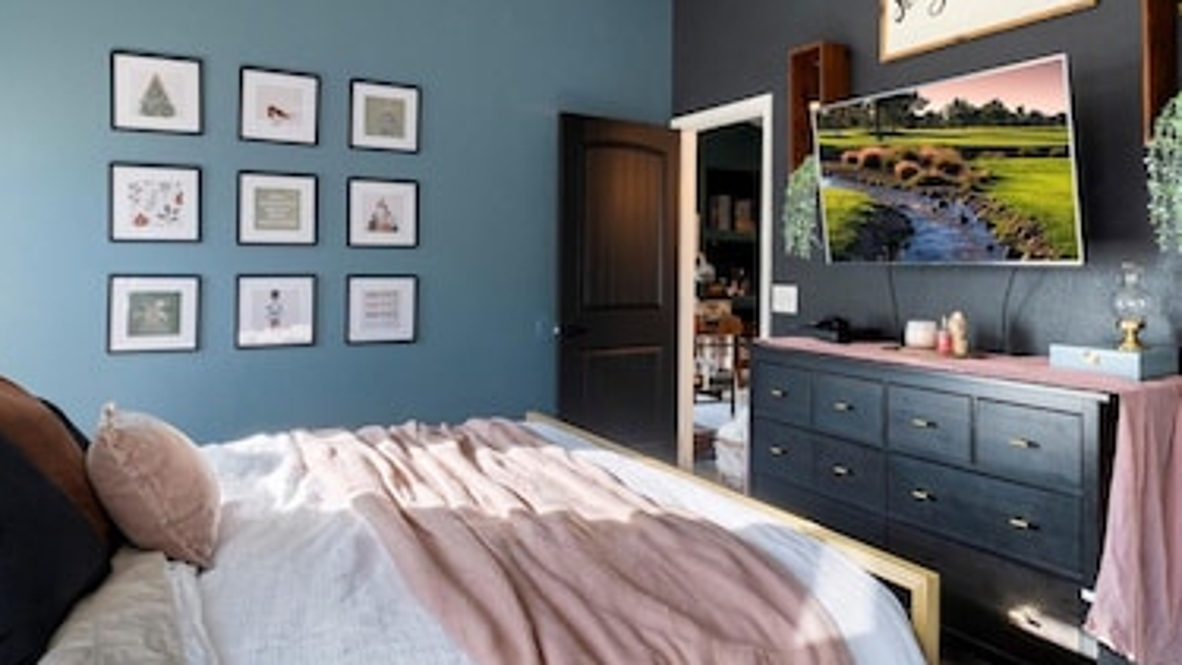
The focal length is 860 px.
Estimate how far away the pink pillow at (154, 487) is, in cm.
171.1
